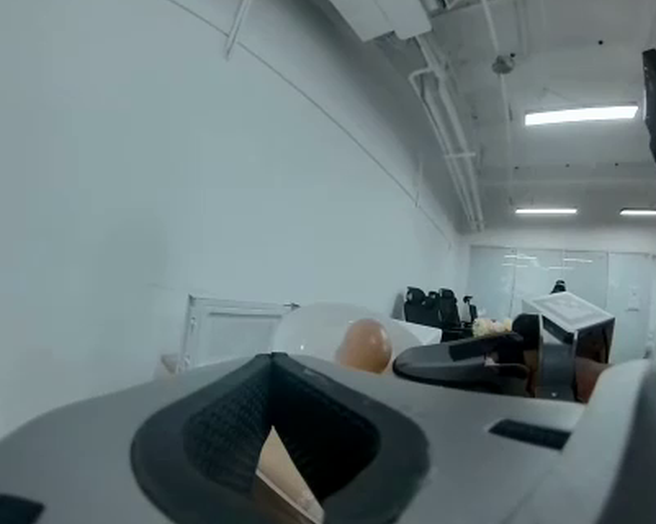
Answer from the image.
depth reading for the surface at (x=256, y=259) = 43 in
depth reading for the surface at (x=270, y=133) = 43 in
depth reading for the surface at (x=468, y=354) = 8 in
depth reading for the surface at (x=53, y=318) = 18 in
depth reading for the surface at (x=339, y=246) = 65 in
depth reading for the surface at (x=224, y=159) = 36 in
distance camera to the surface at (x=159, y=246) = 29 in
